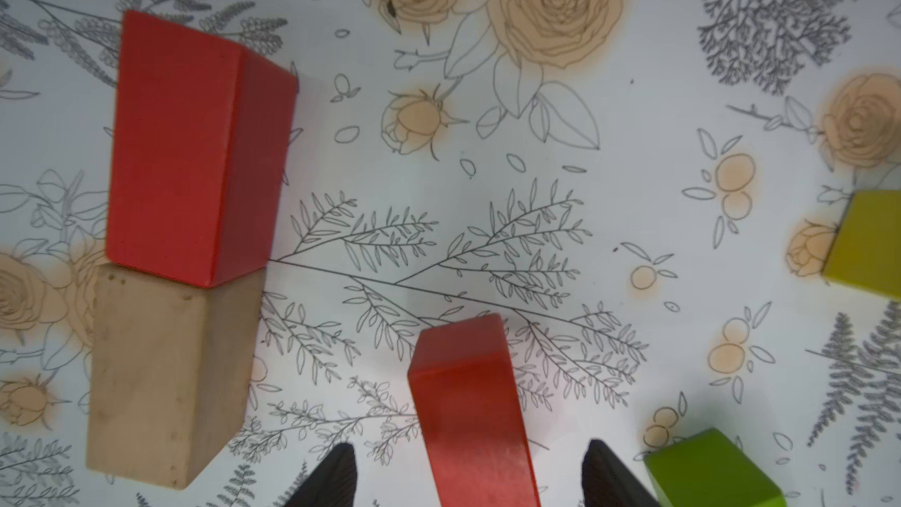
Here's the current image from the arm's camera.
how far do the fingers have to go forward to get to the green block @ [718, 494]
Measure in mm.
6 mm

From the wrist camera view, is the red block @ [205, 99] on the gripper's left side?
yes

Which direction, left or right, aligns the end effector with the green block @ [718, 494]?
right

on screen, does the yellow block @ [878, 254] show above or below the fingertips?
above

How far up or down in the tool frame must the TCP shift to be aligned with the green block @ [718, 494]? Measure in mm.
25 mm down

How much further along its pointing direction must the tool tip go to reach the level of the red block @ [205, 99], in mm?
28 mm

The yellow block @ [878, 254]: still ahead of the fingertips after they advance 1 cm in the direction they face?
yes

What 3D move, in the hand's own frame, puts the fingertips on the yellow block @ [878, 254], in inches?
4.9 in right, 1.6 in up and 1.3 in forward

